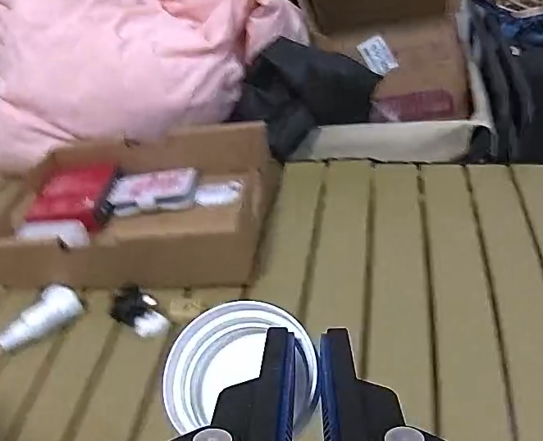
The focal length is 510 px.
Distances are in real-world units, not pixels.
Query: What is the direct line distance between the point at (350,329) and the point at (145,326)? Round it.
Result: roughly 19 centimetres
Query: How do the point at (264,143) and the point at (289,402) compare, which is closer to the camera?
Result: the point at (289,402)
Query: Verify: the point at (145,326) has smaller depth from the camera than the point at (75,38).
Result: yes
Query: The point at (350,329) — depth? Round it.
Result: roughly 42 centimetres
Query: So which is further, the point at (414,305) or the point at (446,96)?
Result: the point at (446,96)
